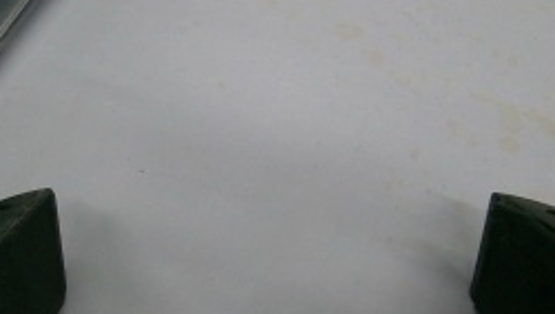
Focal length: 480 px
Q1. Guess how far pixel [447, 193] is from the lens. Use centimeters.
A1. 11.5

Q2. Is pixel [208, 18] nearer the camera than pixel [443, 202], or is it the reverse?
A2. pixel [443, 202]

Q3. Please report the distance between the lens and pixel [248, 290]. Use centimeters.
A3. 9.7

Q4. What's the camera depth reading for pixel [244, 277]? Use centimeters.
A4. 9.9

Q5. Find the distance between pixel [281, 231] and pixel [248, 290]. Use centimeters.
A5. 1.5

